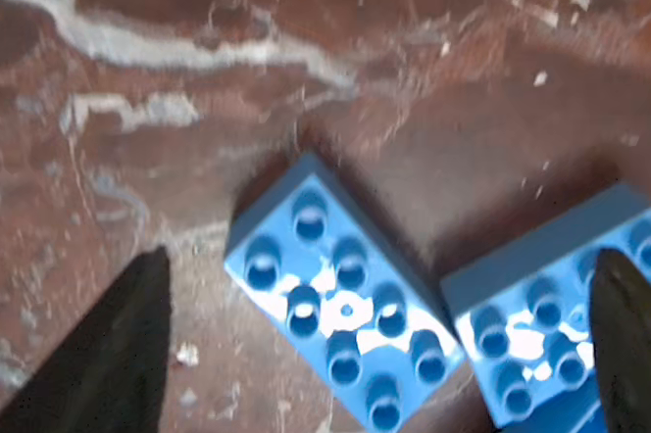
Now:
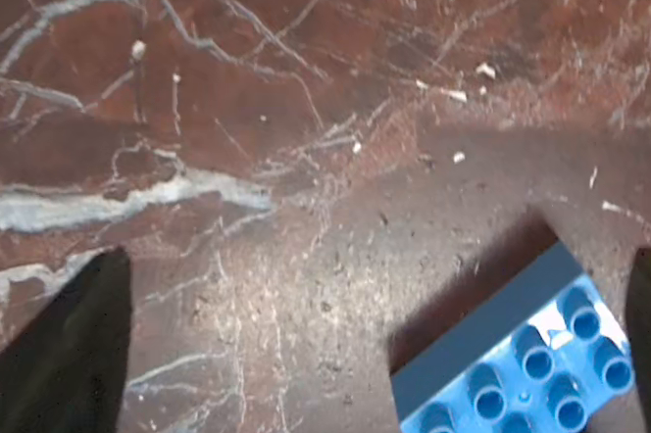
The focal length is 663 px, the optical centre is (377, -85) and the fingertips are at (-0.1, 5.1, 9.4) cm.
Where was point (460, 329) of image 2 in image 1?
[520, 243]
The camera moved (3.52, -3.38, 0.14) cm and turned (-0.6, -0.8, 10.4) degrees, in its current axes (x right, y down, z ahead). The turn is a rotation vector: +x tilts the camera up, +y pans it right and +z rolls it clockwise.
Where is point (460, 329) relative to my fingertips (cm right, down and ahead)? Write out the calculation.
In image 1: (520, 243)
Lens distortion: small
Without the rotation = (520, 243) rotated by (0.6, 0.8, -10.4) degrees = (585, 204)
Disparity in x = 585 − 460 = 125 px
Pixels from centre = 585 − 377 = 208 px
Depth = (focal length × move right − pixels from centre × move ahead) / disparity = (663 × 3.52 − 208 × 0.14) / 125 = (2333.76 − 29.12) / 125 = 2304.64 / 125 = 18.4 cm
Right of the camera ≈ 2.3 cm
Down from the camera ≈ 10.8 cm
Offset = (right, down, depth) − fingertips = (2.3, 10.8, 18.4) − (-0.1, 5.1, 9.4) = (2.4, 5.7, 9.0) cm
Is that point where the fingertips would close? no
